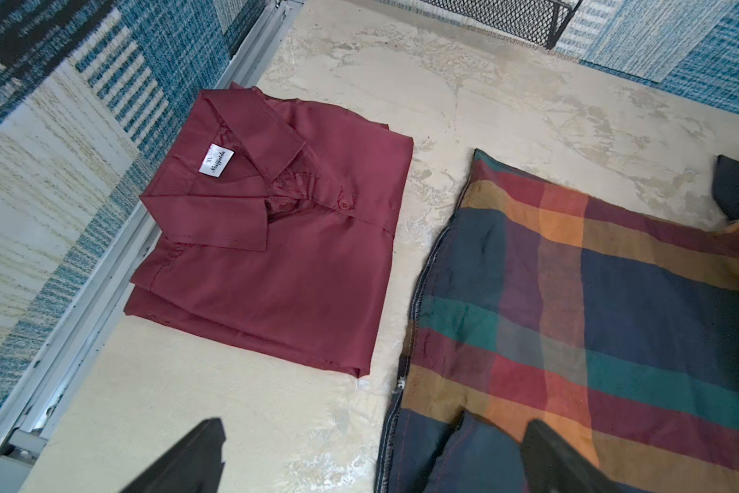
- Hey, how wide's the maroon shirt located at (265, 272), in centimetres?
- about 24.0 cm
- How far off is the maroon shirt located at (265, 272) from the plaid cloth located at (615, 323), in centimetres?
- about 36.2 cm
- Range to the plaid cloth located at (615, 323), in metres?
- about 0.325 m
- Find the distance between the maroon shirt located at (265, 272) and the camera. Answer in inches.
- about 11.4 in
